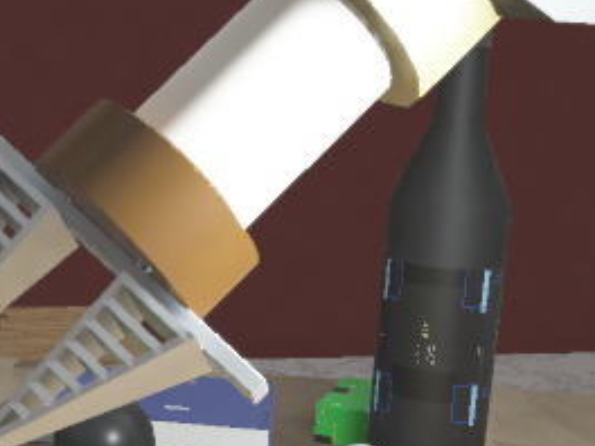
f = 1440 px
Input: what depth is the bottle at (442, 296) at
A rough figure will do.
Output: approx. 90 cm
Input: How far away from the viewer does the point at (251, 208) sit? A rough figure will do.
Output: approx. 43 cm
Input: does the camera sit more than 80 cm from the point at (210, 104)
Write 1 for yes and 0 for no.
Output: 0
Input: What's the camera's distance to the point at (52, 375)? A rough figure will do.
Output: approx. 41 cm
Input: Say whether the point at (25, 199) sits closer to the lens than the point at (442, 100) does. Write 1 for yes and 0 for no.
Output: 1
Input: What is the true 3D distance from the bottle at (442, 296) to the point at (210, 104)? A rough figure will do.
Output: approx. 50 cm
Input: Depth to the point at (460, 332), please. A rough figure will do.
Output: approx. 91 cm
